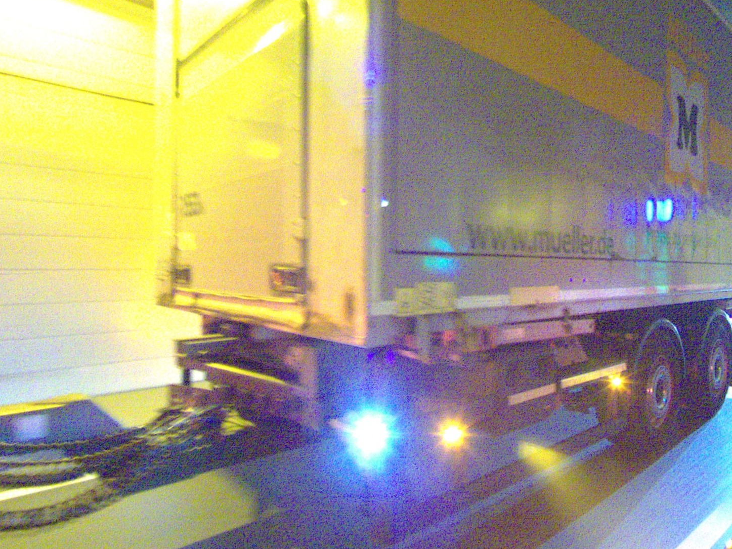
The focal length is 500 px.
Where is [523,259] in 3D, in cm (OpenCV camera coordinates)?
(85, -8, 271)

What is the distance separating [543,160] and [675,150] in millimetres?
2102

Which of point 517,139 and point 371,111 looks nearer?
point 371,111

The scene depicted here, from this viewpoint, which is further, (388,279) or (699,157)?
(699,157)

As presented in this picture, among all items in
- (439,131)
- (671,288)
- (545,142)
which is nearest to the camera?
(439,131)

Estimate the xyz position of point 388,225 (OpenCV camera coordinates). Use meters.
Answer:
(0.09, -0.19, 1.98)

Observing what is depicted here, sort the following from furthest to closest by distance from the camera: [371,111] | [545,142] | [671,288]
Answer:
[671,288] → [545,142] → [371,111]

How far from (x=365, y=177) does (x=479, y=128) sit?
825 mm

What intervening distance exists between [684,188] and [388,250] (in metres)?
3.46

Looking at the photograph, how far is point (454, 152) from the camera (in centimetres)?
233

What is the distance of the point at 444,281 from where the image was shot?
230cm

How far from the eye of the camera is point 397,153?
6.57 feet

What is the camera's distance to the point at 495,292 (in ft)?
8.40

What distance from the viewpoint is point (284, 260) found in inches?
93.0

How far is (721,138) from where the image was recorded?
4.84m

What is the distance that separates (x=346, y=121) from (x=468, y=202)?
0.73 metres

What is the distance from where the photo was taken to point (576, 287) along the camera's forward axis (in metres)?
2.97

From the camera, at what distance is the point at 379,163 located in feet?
6.94

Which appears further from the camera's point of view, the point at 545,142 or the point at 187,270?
the point at 187,270

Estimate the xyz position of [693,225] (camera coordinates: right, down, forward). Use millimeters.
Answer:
(2869, -416, 4405)

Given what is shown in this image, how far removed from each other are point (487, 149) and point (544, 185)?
21.7 inches

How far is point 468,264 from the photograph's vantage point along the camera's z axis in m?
2.41

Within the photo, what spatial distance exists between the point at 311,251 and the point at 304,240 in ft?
0.22
